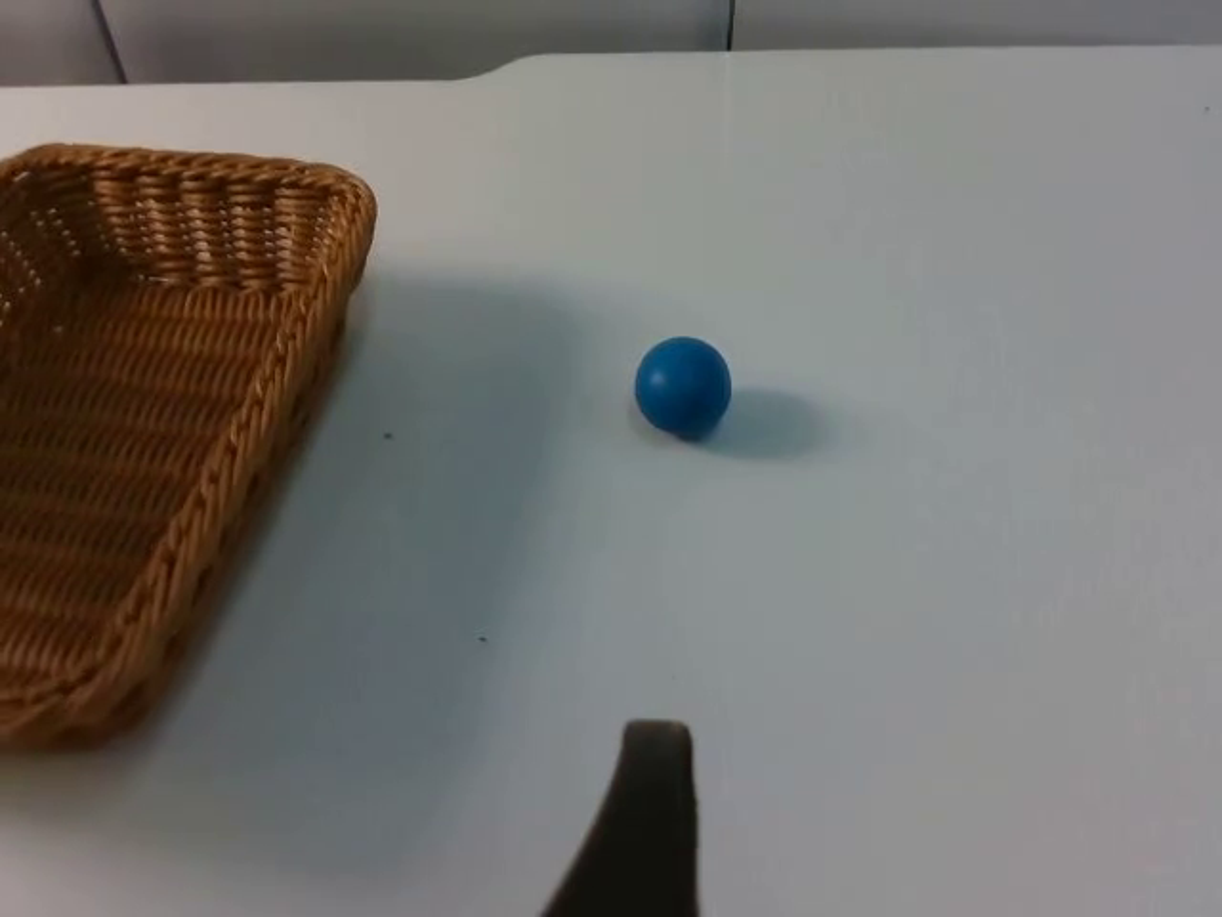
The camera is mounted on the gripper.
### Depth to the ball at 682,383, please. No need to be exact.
20 inches.

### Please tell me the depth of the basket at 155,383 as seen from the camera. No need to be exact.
21 inches.

